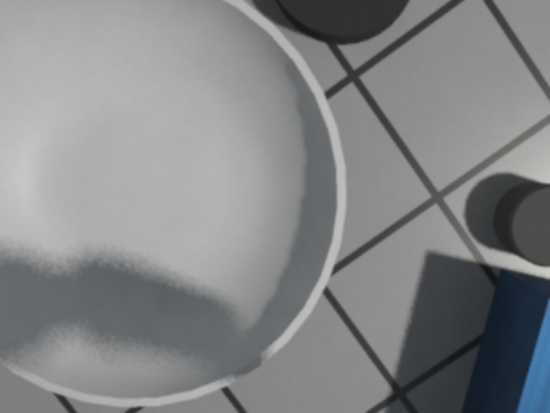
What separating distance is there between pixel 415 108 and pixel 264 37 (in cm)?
6.9

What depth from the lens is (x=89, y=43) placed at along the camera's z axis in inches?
10.44

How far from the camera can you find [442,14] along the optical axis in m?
0.270

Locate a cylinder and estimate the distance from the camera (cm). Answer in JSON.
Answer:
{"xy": [543, 223], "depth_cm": 24.9}

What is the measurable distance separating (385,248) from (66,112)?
5.30 inches

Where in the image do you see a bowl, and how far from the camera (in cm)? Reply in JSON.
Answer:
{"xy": [125, 183], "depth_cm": 27.9}

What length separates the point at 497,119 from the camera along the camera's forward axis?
27.2 cm

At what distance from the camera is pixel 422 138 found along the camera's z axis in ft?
0.901

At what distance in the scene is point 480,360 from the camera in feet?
0.894

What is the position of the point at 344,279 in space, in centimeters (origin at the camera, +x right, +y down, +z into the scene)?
(2.8, 2.9, 28.1)

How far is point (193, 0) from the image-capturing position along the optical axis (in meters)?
0.246

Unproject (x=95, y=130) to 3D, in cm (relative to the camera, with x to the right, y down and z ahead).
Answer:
(-6.9, -2.9, 27.8)

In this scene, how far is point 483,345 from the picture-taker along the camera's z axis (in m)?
0.274

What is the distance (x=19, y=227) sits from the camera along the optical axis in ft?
0.907
